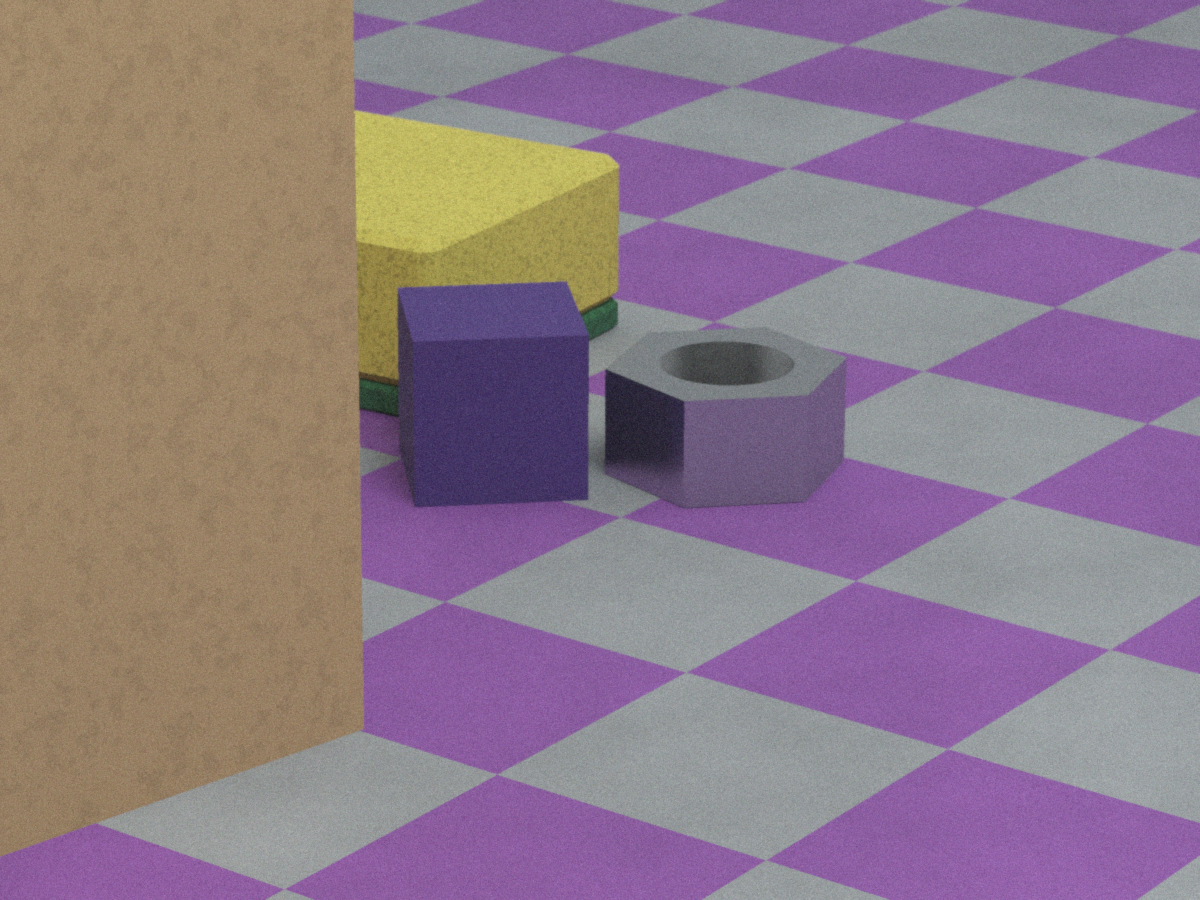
the nut seen at (725, 417) depth (from camera) - 752 mm
point (59, 763) depth estimate - 625 mm
estimated 3D distance, the cube seen at (493, 394) to point (59, 763) - 151 mm
foreground pick, point (485, 124) vs the cube seen at (493, 394) - the cube seen at (493, 394)
3D distance between the nut seen at (725, 417) and point (136, 81) - 180 mm
estimated depth of point (437, 302) - 767 mm
point (136, 81) depth estimate - 602 mm
